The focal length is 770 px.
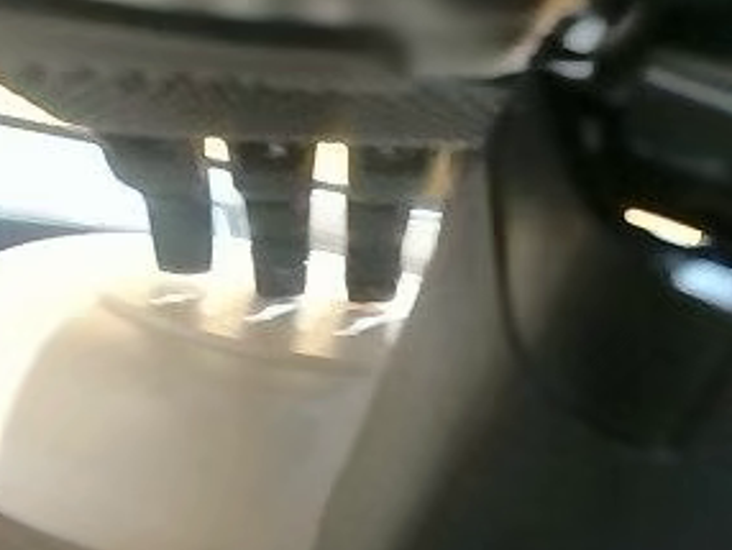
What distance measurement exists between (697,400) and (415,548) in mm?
25

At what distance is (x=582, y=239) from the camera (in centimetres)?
5.2

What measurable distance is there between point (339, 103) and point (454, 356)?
0.082 feet

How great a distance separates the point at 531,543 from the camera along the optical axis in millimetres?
58

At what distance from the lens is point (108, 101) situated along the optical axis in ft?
0.236

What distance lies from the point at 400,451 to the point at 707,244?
2.8 centimetres

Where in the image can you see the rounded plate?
(113,420)

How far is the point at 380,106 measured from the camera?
71 mm

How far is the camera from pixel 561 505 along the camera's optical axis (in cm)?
5.6

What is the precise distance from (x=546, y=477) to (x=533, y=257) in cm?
1.6

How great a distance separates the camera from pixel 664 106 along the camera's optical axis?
2.21 inches

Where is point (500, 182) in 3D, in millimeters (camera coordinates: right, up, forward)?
(9, 6, 57)

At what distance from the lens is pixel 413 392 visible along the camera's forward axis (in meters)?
0.063

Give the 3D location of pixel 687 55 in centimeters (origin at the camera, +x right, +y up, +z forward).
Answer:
(2.2, 1.5, 5.6)

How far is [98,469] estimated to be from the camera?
0.110m
